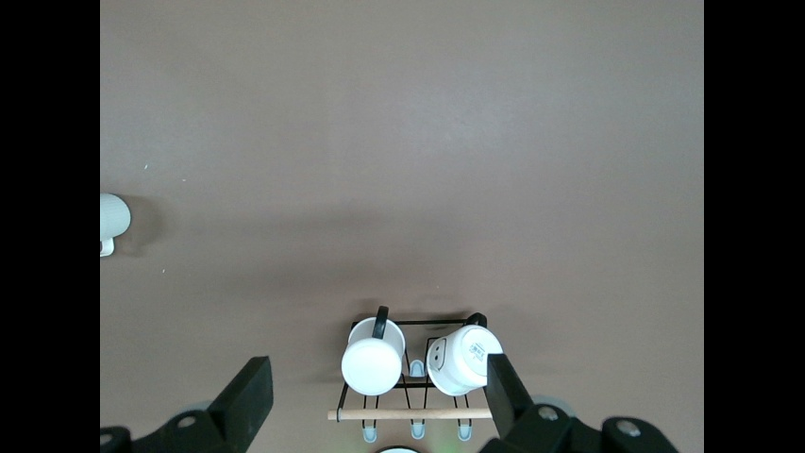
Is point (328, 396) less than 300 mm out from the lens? no
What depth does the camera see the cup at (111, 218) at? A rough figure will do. 589 mm
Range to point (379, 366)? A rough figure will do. 511 mm
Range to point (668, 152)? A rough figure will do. 603 mm
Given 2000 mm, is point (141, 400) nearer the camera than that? yes
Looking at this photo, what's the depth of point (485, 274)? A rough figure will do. 648 mm
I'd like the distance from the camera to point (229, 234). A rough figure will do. 639 mm
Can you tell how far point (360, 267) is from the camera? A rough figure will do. 648 mm
